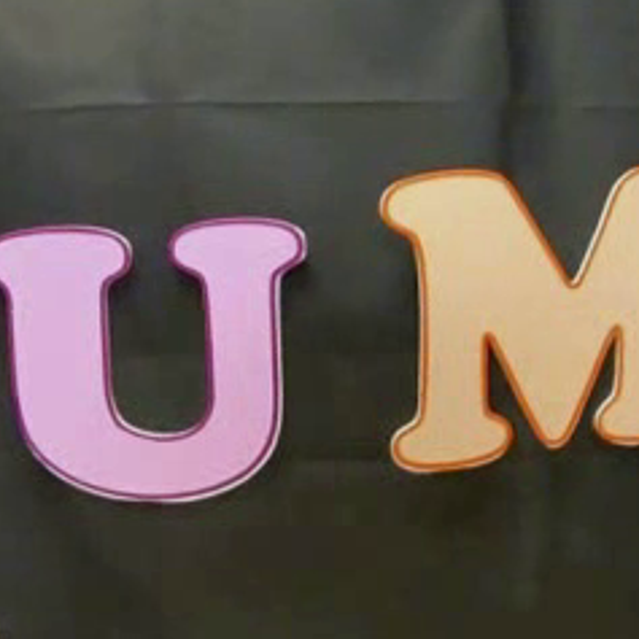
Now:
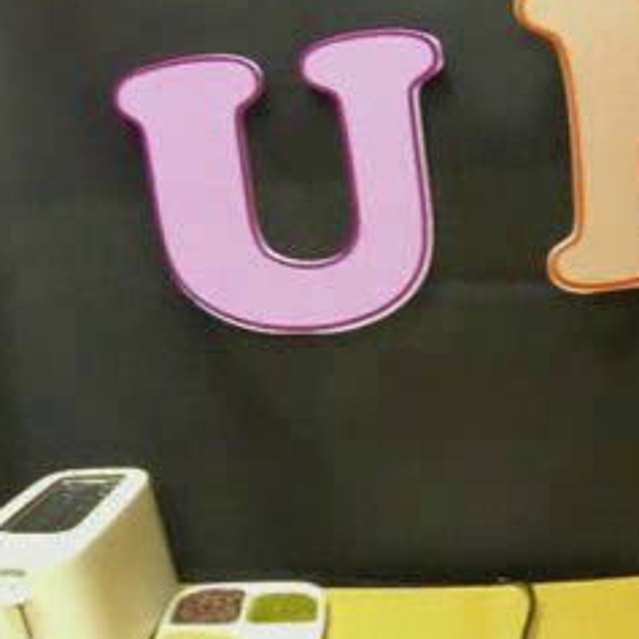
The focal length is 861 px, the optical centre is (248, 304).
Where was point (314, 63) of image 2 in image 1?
[183, 245]
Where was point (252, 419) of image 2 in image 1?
[93, 578]
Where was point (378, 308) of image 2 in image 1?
[224, 482]
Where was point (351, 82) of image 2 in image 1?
[218, 266]
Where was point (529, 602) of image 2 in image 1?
out of view
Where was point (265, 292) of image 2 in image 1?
[115, 460]
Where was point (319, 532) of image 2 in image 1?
out of view
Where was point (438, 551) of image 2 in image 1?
out of view
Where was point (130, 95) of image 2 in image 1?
out of view
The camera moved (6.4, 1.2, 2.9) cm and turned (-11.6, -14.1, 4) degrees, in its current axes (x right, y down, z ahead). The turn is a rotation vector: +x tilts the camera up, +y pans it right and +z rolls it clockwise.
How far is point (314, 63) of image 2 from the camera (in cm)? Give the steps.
Match in image 1: (183, 245)
Lens distortion: too large to triangulate
Depth by eye: about 73.4 cm
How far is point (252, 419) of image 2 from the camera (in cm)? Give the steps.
Match in image 1: (93, 578)
Lens distortion: too large to triangulate
Depth by eye: about 82.1 cm
